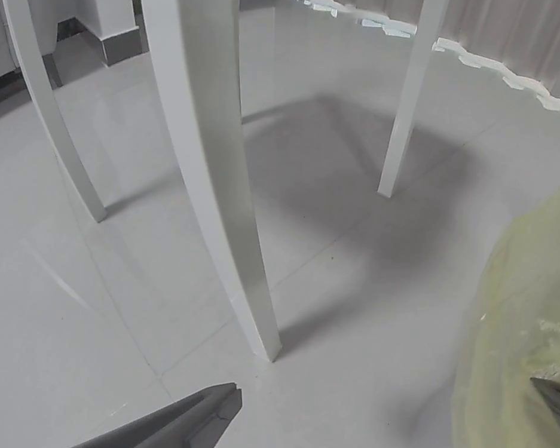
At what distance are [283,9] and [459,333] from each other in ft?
5.757

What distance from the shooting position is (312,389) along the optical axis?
1.058ft

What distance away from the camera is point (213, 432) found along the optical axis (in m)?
0.086

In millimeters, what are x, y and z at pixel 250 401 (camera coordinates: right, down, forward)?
(-41, 194, 321)

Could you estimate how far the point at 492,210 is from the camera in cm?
48.9

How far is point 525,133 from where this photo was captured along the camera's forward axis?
69.5cm

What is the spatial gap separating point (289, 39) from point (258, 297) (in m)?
1.149

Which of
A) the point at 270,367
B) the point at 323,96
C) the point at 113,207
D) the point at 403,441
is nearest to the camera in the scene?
the point at 403,441

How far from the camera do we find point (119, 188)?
56.1cm

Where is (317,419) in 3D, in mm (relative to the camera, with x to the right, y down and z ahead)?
(30, 212, 301)

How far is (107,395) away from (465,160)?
747 millimetres

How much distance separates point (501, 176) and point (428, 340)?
44.7 centimetres

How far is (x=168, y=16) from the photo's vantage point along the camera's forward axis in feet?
0.331

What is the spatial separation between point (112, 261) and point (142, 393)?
20.5 centimetres

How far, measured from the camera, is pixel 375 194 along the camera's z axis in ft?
1.717

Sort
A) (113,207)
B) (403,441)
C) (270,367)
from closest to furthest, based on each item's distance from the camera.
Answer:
(403,441) → (270,367) → (113,207)

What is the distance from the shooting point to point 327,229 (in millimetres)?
476

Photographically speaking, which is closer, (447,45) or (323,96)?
(323,96)

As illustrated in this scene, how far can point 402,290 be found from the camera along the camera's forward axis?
39.7cm

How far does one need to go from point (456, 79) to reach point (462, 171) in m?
0.594

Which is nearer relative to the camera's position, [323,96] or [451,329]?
[451,329]

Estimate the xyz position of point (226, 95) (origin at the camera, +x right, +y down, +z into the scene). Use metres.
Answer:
(-0.025, -0.055, 0.132)

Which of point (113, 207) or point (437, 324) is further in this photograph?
point (113, 207)
